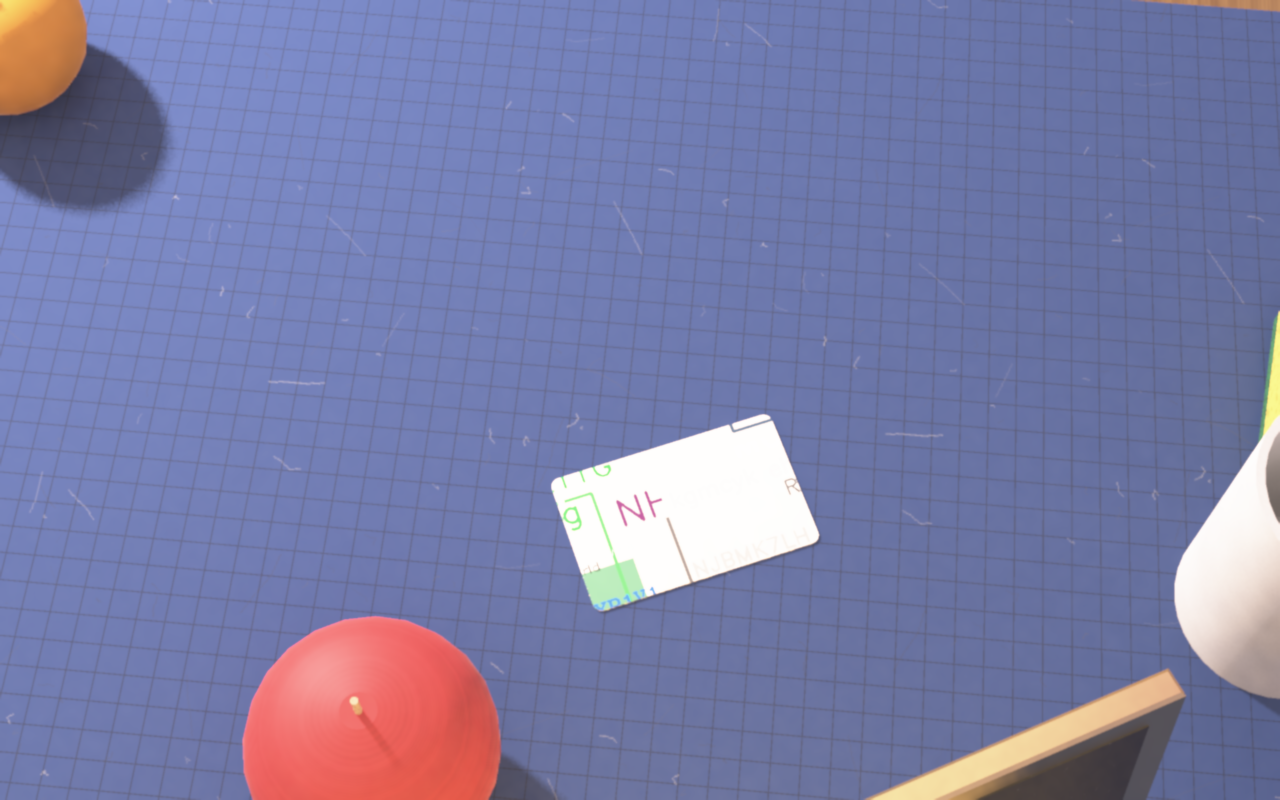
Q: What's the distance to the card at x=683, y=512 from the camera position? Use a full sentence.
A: The distance from the camera to the card at x=683, y=512 is 726 mm.
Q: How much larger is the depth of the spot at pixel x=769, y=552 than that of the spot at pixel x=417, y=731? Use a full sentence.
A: The range offset of the spot at pixel x=769, y=552 beyond the spot at pixel x=417, y=731 is 104 mm.
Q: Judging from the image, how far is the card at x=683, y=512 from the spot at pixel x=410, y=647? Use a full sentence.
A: The Euclidean distance from the card at x=683, y=512 to the spot at pixel x=410, y=647 measures 135 mm.
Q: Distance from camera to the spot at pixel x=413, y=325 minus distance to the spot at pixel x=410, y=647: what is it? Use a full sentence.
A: From the camera, the spot at pixel x=413, y=325 is more distant than the spot at pixel x=410, y=647 by 129 mm.
